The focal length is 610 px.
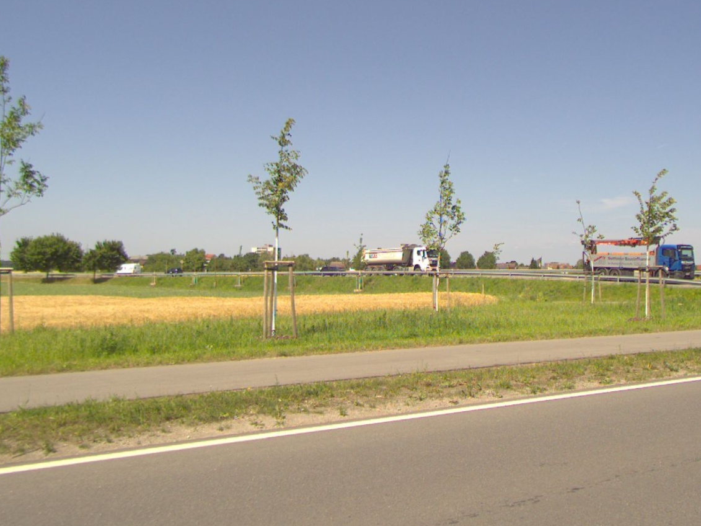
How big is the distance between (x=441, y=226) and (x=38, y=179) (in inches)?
578

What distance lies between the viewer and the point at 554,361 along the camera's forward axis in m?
8.91

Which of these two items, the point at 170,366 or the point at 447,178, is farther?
the point at 447,178

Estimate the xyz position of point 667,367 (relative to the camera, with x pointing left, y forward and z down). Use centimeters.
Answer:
(-454, 848, 144)

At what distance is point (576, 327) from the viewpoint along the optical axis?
51.1ft

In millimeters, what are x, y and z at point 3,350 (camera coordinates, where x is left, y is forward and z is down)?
(6059, 11095, 1473)

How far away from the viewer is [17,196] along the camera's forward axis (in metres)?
16.0

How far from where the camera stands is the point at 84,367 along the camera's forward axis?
9866mm

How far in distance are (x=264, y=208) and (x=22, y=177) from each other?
626 cm

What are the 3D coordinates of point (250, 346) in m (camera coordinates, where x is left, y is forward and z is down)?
(1.91, 11.86, 1.53)

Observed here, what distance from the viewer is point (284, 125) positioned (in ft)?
46.5

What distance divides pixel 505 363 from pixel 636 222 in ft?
42.3

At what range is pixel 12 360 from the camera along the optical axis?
10.4m

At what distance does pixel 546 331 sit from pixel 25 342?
1130 cm

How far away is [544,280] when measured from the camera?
49720 mm

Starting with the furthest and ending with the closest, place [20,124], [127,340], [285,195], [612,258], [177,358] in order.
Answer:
[612,258]
[20,124]
[285,195]
[127,340]
[177,358]

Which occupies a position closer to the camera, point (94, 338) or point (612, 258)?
point (94, 338)

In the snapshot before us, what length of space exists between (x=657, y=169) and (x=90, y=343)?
17.7m

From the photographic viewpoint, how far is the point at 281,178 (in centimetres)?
1358

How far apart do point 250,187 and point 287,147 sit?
135cm

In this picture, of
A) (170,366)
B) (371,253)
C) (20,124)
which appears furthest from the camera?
(371,253)

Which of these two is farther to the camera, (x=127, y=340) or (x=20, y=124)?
(x=20, y=124)

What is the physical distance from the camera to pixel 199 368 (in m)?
9.65
